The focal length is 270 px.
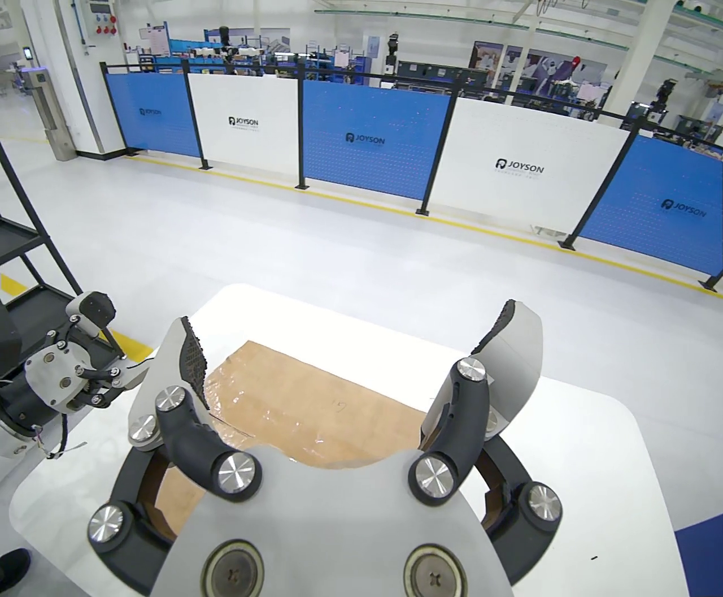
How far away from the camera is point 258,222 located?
241.1 cm

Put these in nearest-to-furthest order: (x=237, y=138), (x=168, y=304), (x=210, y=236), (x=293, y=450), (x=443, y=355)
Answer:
(x=293, y=450) < (x=443, y=355) < (x=168, y=304) < (x=210, y=236) < (x=237, y=138)

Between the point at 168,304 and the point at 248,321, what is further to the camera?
the point at 168,304

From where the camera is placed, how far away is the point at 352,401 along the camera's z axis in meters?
0.356

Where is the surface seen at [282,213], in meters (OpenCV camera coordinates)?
(-0.598, -0.793, 2.573)

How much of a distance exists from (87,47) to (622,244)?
238.74 inches

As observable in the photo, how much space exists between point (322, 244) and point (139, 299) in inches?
50.00

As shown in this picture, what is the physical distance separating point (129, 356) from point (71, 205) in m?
2.105

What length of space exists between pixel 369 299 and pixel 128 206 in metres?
2.428

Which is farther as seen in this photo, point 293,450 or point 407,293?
point 407,293

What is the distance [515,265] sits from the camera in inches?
86.95

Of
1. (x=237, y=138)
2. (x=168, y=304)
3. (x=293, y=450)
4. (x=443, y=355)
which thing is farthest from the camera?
(x=237, y=138)

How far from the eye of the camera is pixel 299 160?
9.775 ft

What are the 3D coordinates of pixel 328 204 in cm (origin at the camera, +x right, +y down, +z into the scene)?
(-17.7, -96.0, 280.3)

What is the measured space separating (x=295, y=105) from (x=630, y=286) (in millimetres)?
3532

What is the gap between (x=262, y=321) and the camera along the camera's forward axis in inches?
25.35

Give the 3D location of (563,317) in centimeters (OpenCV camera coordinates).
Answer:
(150.3, 13.0, 177.4)

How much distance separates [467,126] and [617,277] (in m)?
1.888

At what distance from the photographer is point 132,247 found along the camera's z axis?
2015 mm

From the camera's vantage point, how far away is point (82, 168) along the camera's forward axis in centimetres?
310.1

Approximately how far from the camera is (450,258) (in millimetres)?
2199

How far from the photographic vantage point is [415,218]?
106.92 inches
